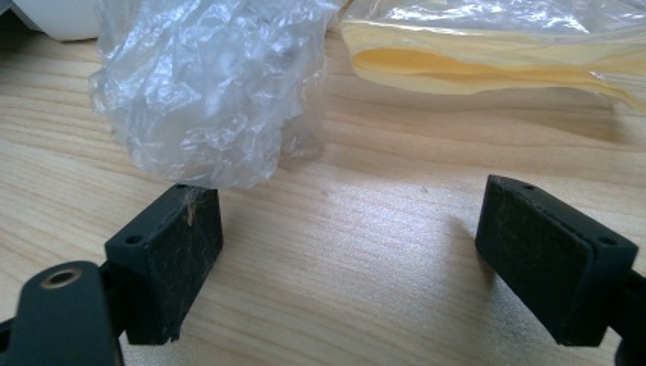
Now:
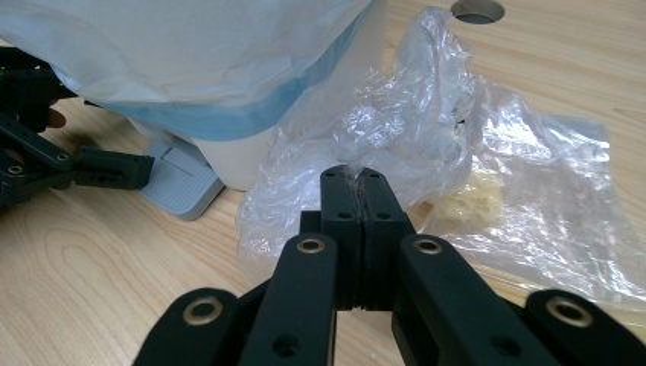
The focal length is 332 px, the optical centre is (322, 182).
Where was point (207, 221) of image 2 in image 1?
[25, 90]
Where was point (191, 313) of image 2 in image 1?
on the gripper
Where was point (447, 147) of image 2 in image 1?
out of view
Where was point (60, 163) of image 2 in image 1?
moved
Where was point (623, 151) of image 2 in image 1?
out of view
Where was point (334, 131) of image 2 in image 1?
out of view
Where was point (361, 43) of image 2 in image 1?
out of view
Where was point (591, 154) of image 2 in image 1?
out of view
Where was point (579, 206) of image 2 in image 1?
out of view
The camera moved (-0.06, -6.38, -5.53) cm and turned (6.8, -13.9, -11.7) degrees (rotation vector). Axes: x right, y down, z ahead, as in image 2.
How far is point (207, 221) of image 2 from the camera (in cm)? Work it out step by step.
Same point in image 1: (25, 90)
Lens distortion: small
Without the rotation = (25, 90) rotated by (-6.8, 13.9, 11.7) degrees = (167, 101)
Parallax in y = 101 − 221 = -120 px
Pixels from centre = 101 − 182 = -81 px
Depth = (focal length × move down − pixels from centre × move ahead) ÷ parallax = (332 × (-6.38) − (-81) × (-5.53)) ÷ (-120) = (-2118.16 − 447.93) ÷ (-120) = -2566.09 ÷ (-120) = 21.4 cm
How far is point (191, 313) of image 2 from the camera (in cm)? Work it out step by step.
Same point in image 1: it moves with the camera, so can't triangulate
Estimated depth ≈ 5.7 cm
